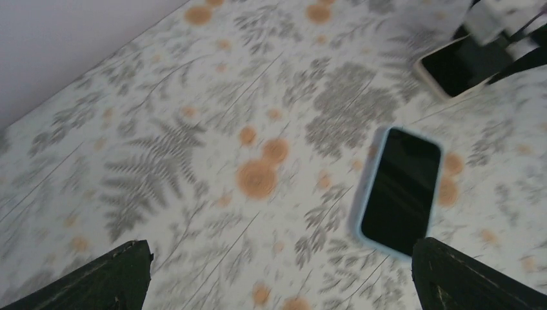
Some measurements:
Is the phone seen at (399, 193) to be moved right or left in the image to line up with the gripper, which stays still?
Left.

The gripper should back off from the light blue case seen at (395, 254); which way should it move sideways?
Left.

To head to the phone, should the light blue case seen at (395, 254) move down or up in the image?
Up.

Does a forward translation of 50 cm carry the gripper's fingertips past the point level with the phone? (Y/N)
Y.

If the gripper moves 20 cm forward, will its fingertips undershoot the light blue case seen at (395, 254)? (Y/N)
N.

